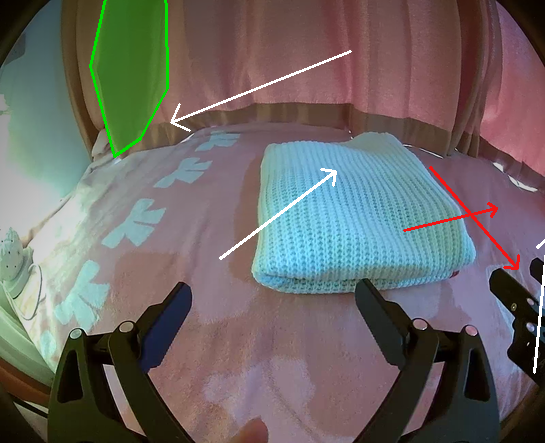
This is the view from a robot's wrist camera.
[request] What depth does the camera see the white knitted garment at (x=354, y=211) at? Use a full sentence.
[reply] Along the camera's viewing axis, the white knitted garment at (x=354, y=211) is 0.174 m out.
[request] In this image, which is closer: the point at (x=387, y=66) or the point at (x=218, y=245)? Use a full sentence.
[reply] Of the two, the point at (x=387, y=66) and the point at (x=218, y=245), the one nearest the camera is the point at (x=218, y=245).
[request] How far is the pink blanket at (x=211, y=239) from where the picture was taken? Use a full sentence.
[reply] The pink blanket at (x=211, y=239) has a depth from the camera of 0.242 m.
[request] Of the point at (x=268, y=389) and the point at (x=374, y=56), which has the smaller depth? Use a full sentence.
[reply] Looking at the point at (x=268, y=389) and the point at (x=374, y=56), what sits nearer the lens is the point at (x=268, y=389).
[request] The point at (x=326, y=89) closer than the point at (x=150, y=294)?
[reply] Nope.
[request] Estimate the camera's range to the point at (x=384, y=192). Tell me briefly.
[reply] The point at (x=384, y=192) sits 0.183 m from the camera.
